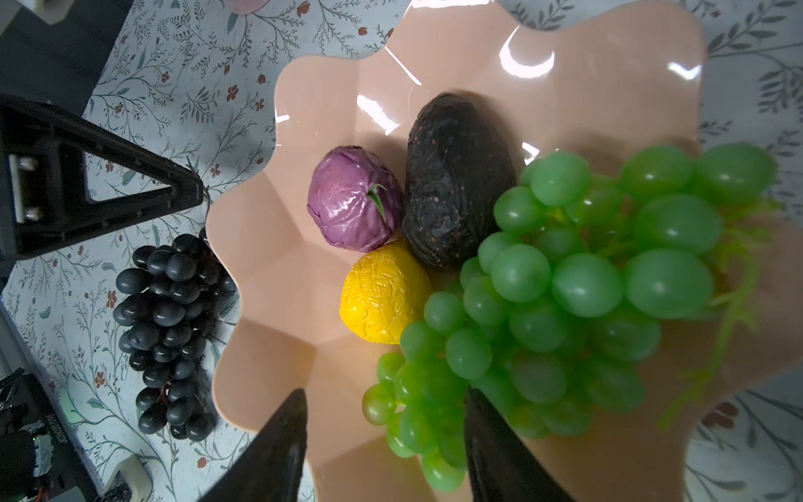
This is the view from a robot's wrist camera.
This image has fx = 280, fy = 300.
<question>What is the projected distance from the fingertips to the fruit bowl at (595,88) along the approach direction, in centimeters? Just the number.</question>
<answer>8.4</answer>
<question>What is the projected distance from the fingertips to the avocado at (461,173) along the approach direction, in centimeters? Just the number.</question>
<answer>6.6</answer>
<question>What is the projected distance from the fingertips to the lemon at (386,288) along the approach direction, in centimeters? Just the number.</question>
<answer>5.2</answer>
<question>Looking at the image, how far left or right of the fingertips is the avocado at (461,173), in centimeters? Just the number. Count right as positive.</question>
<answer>3.6</answer>
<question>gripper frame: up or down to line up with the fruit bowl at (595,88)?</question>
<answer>up</answer>
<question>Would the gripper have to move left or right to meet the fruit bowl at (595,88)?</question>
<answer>right</answer>
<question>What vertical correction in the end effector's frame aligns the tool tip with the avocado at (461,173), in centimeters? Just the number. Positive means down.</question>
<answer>-5.7</answer>
